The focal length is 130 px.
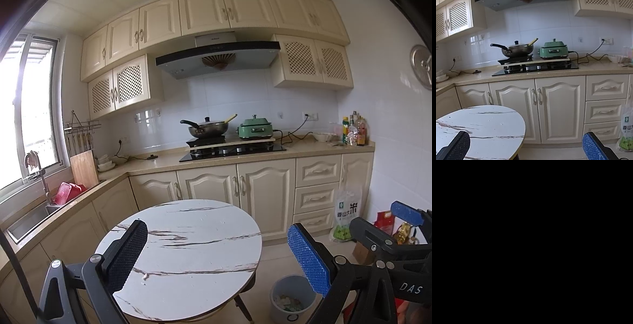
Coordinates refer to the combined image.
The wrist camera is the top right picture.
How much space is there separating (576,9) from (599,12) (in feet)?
0.82

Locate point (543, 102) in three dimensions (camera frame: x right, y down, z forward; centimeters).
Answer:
(7.5, 18.8, 110.2)

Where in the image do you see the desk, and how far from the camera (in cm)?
(483, 128), 50.8 cm

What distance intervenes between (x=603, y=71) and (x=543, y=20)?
0.93 meters

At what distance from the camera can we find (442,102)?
972mm

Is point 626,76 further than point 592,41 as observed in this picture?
No

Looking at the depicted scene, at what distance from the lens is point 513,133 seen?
46.6cm

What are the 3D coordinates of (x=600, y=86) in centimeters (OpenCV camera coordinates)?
(53.7, 4.4, 99.9)

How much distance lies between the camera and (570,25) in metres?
1.45

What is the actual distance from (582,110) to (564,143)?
39.4cm

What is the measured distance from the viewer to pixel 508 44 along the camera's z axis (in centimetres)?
160.1

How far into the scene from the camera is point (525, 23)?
1511mm

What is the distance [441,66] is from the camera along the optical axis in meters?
1.56

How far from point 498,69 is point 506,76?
1.386 feet

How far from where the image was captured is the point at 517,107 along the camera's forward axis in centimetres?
114.5

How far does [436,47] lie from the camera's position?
146.2cm

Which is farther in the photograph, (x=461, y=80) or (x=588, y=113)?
(x=461, y=80)
